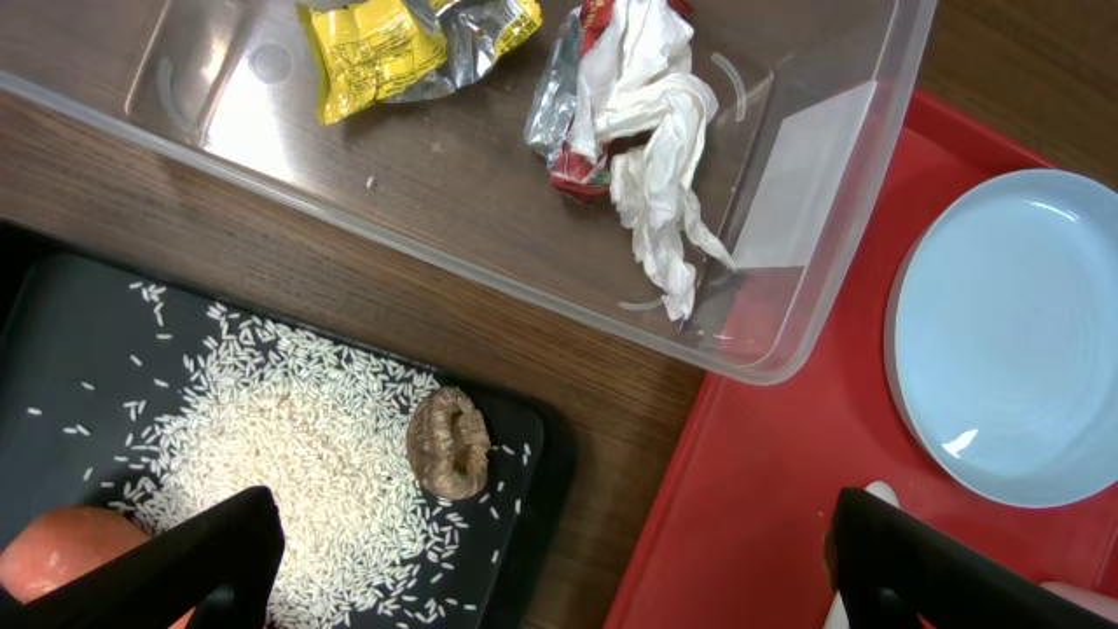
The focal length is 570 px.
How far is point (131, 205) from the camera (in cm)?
25.9
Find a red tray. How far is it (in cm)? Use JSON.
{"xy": [786, 442], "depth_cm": 30.7}
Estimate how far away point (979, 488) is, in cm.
31.2
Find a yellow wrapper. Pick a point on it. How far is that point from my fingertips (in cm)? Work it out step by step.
Where the fingertips would meet: pixel (554, 517), depth ≈ 9.5 cm
Yellow wrapper: pixel (378, 49), depth ≈ 25.1 cm
Forward = object depth − fingertip depth = 25.1 − 9.5 = 15.6 cm
Right of the fingertips ≈ -8.0 cm
Down from the fingertips ≈ -15.3 cm
Total distance = √(forward² + right² + down²) = √(15.6² + (-8.0)² + (-15.3)²) = 23.3 cm
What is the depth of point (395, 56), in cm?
25.3
